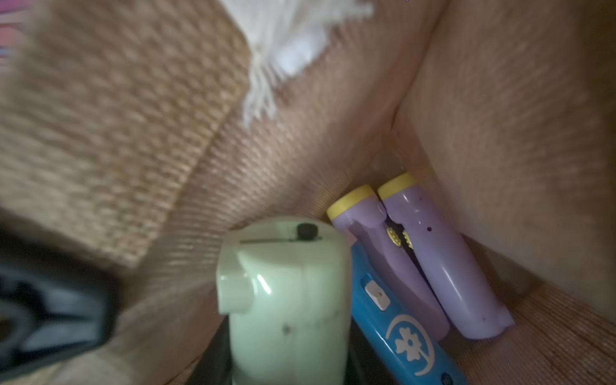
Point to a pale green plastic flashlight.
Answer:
[286,305]

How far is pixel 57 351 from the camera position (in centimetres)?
5.4

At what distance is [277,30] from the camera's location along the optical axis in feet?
0.15

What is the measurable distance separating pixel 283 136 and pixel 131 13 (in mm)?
38

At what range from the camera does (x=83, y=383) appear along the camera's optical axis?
0.08 m

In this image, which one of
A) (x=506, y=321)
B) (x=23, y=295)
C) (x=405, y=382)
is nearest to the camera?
(x=23, y=295)

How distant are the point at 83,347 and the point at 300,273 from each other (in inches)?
2.30

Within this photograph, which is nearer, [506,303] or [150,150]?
[150,150]

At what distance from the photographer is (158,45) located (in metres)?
0.04

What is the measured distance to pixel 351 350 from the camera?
7.5 cm

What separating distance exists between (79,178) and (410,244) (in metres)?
0.21

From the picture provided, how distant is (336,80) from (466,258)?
193mm

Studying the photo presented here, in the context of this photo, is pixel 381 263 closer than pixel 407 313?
No

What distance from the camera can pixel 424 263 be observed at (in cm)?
20.0

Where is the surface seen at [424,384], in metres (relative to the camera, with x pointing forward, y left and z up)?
(0.156, -0.072, -0.111)

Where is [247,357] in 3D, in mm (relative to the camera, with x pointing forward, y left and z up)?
(68, 18, -45)

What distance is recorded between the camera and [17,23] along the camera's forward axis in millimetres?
254

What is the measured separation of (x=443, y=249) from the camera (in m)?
0.20
